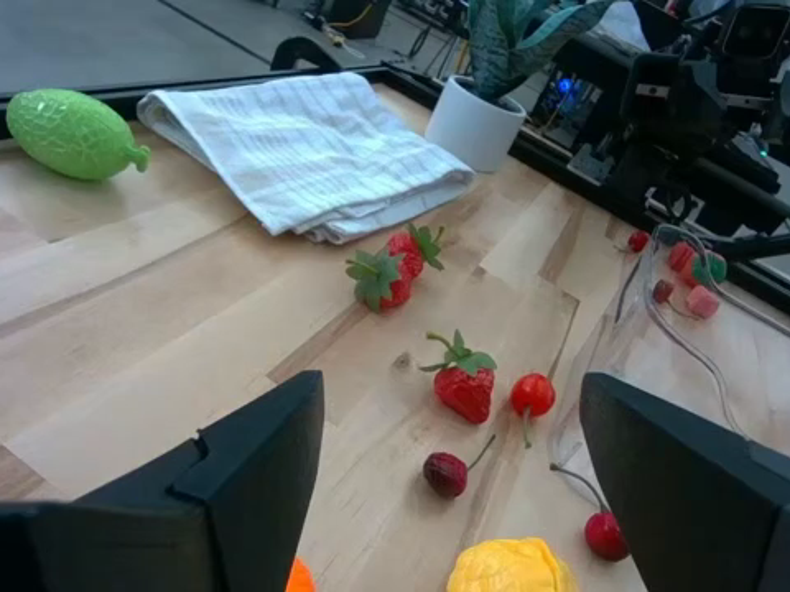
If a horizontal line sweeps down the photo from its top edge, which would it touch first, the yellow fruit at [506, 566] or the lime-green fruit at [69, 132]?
the lime-green fruit
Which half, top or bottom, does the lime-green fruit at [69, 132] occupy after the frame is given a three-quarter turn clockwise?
bottom
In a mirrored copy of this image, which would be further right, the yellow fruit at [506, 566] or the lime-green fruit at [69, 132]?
the lime-green fruit
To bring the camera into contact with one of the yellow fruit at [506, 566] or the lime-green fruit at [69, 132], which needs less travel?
the yellow fruit
